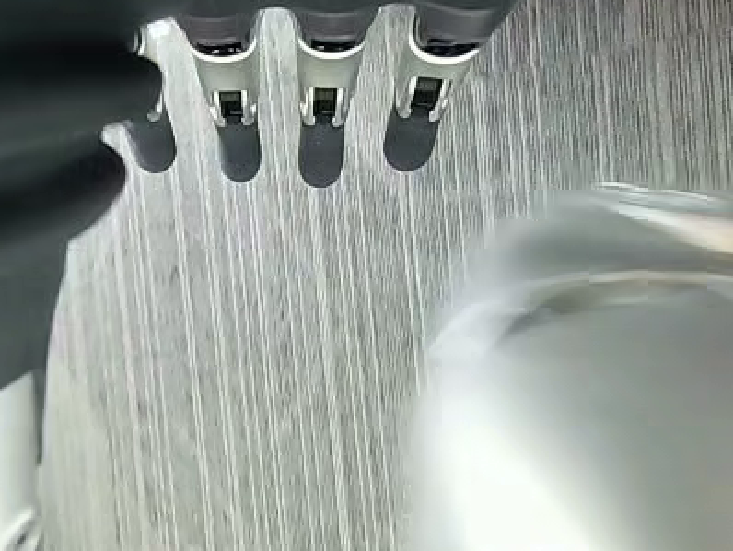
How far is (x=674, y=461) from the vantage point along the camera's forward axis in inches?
6.57

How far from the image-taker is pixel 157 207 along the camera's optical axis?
65.5 cm

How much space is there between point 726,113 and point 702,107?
18 millimetres

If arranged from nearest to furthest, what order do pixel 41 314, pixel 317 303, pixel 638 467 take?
pixel 41 314
pixel 638 467
pixel 317 303

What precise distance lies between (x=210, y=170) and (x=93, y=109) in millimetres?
598

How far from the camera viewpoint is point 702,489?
16.3 centimetres

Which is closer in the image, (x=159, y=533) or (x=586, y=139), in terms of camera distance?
(x=586, y=139)

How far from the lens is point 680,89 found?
1.778 ft

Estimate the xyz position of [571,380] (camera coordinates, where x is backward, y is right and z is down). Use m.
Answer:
(-0.194, 0.062, 0.032)

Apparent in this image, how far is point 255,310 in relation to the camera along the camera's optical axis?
0.648 m

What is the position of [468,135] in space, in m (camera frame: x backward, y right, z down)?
(-0.573, 0.096, -0.134)

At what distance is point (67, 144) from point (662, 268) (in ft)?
0.627

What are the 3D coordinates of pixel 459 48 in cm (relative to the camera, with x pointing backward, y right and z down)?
(-14.0, 2.1, -5.3)

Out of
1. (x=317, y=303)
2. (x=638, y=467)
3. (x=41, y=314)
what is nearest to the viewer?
(x=41, y=314)

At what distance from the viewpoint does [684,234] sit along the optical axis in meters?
0.208

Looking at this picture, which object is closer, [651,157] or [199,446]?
[651,157]

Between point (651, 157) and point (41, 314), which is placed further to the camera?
point (651, 157)

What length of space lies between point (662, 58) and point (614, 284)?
0.418 meters

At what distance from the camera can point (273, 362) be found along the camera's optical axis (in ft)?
2.142

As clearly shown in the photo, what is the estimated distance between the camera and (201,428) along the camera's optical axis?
27.04 inches

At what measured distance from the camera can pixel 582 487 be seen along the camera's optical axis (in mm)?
178

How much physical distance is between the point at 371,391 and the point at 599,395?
45.8cm

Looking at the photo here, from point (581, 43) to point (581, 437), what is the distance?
0.460 metres
